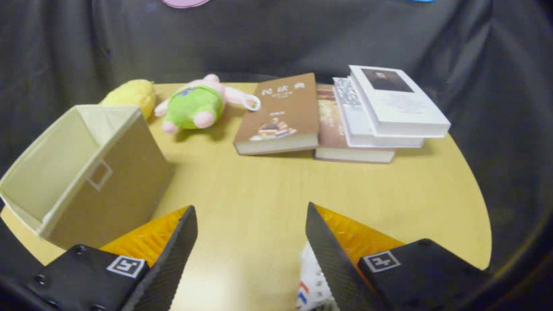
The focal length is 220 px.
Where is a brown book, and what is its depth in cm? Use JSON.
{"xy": [279, 128], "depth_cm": 43.5}
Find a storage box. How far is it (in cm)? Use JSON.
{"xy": [81, 185], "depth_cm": 20.3}
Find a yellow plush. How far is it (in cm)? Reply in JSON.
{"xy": [135, 92], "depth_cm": 58.0}
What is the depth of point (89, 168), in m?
0.221
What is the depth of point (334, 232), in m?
0.102
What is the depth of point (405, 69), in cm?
65.4
